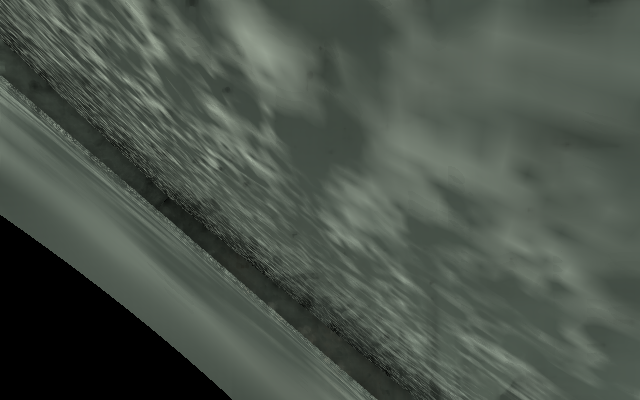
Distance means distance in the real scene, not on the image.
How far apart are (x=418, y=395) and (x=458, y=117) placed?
1.447 metres

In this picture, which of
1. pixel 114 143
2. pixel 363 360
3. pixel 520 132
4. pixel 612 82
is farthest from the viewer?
pixel 114 143

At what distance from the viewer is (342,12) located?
0.489 ft

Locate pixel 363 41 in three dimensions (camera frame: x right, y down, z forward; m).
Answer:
(0.017, -0.060, 0.154)

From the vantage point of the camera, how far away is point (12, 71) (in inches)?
64.29

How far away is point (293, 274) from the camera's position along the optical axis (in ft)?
3.376

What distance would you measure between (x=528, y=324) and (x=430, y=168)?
14.2 centimetres

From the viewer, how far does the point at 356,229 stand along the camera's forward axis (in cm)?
35.2

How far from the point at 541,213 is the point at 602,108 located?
0.204ft

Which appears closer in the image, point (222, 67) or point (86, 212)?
point (86, 212)

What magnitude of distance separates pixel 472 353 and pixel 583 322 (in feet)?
0.757

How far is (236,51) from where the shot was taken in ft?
0.772

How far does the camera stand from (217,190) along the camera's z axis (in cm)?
75.7

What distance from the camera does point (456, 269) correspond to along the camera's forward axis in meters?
0.269

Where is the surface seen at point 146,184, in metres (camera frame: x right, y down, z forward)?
(-1.016, -0.091, 2.359)

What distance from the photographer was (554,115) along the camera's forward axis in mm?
122

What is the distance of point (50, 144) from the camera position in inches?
3.12

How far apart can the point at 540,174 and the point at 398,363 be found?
37.64 inches

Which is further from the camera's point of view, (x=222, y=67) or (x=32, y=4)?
(x=32, y=4)

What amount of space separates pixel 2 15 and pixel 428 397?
1.446 metres

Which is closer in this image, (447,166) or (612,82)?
(612,82)

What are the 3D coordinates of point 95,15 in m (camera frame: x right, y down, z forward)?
(-0.211, -0.174, 0.379)

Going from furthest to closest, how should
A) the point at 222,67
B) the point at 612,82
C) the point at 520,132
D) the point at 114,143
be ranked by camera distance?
the point at 114,143 → the point at 222,67 → the point at 520,132 → the point at 612,82
